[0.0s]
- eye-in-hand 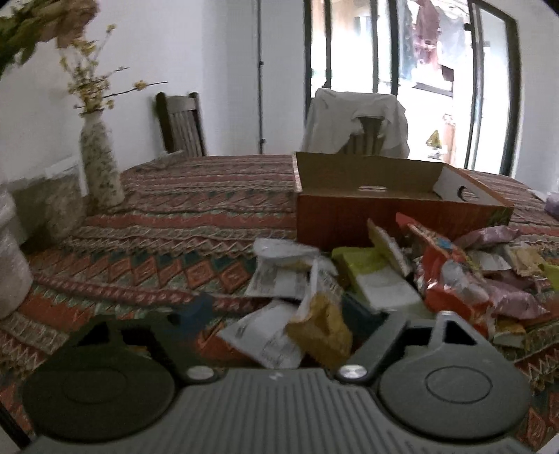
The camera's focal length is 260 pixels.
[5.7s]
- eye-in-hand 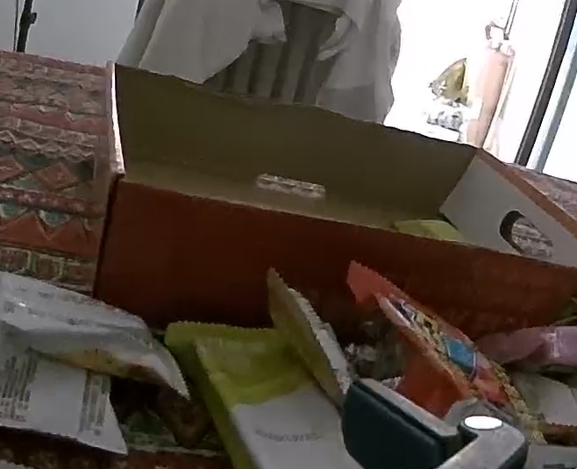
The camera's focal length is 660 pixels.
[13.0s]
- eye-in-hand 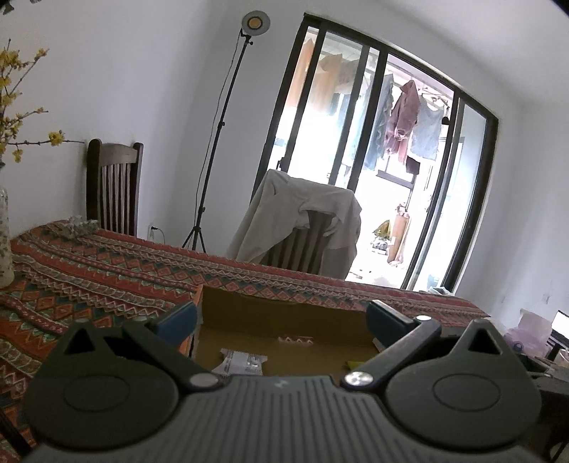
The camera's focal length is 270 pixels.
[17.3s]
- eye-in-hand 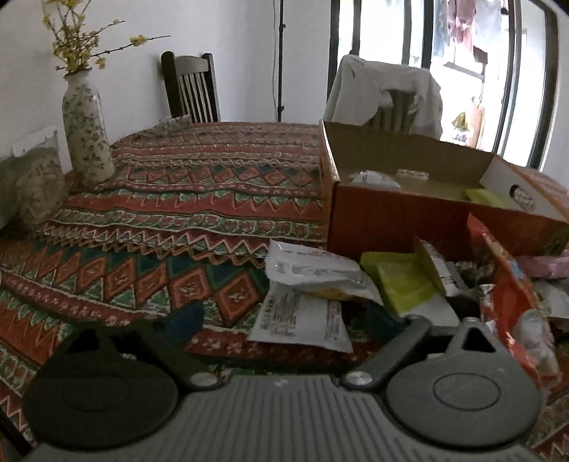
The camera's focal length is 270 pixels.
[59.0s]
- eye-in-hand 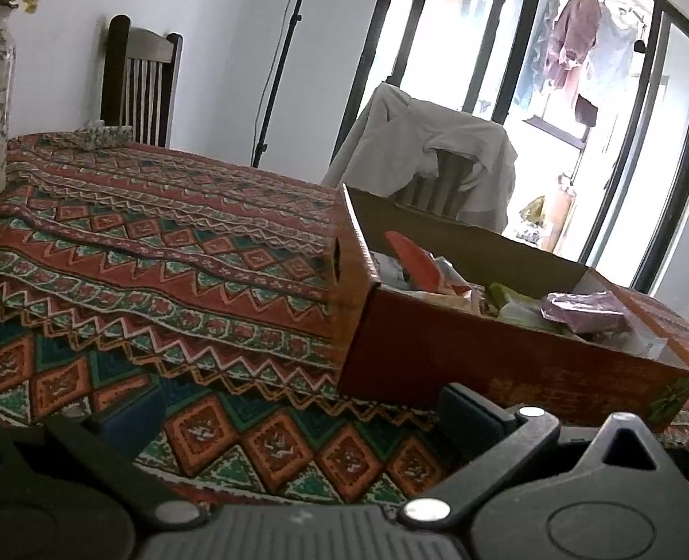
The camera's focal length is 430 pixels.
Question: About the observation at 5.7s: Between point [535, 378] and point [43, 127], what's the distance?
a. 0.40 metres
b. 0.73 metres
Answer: a.

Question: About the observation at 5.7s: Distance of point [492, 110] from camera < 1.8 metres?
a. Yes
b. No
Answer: b.

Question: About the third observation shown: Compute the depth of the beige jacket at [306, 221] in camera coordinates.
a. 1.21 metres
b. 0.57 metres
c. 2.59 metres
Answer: a.

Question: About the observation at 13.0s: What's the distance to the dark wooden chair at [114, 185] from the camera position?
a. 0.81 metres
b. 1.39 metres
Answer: a.

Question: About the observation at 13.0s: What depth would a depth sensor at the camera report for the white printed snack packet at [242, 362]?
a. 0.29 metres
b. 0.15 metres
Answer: a.

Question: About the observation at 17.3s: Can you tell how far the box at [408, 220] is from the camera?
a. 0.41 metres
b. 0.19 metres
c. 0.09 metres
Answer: b.

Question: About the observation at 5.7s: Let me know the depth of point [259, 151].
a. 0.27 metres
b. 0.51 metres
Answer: b.

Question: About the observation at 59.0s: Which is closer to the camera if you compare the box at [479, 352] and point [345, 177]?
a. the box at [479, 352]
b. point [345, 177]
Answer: a.

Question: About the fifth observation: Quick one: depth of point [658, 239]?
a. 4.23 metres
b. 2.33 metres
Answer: b.

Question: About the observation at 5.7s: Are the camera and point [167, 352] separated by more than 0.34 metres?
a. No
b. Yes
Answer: a.

